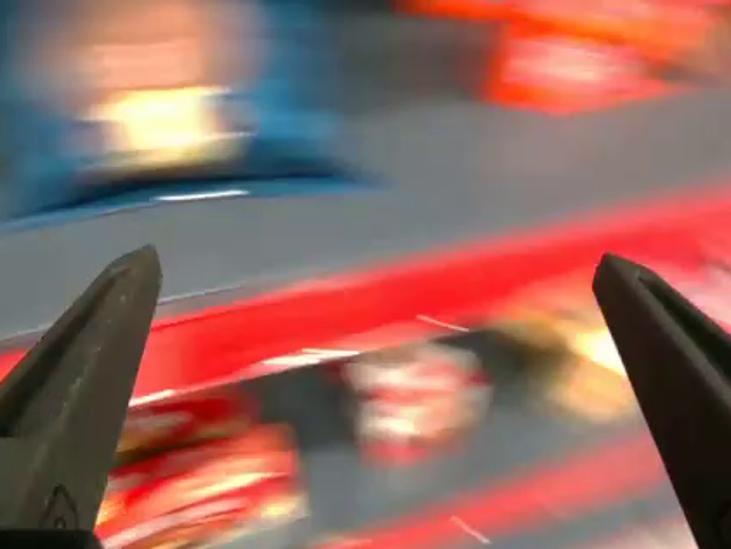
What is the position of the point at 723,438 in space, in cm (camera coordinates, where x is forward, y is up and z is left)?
(8.4, -2.4, -5.2)

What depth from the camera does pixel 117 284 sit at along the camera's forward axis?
103mm

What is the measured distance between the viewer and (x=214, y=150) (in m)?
0.316

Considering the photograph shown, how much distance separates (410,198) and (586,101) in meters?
0.167

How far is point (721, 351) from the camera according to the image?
0.095 m

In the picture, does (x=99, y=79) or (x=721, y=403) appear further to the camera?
(x=99, y=79)

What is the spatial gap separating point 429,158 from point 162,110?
15.9cm

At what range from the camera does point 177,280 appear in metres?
0.281

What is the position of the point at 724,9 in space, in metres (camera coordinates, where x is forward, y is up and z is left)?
(0.414, 0.187, -0.253)

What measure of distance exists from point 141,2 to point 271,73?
73mm

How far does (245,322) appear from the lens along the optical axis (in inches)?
11.01

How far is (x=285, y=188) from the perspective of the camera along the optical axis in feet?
1.082

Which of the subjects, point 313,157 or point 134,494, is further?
point 134,494

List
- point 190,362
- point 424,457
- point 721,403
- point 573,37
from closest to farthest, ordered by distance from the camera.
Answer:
1. point 721,403
2. point 190,362
3. point 573,37
4. point 424,457

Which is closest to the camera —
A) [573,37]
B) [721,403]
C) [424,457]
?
[721,403]

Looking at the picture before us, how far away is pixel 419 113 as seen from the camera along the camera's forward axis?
15.47 inches

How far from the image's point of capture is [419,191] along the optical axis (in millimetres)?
335

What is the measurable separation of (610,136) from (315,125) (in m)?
0.194

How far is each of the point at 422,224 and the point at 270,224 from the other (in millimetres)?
83

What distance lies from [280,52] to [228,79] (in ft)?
0.111

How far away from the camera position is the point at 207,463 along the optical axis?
1.630 feet

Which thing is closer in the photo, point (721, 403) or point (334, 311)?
point (721, 403)

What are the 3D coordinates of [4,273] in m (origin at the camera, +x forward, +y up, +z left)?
(0.282, 0.000, 0.184)
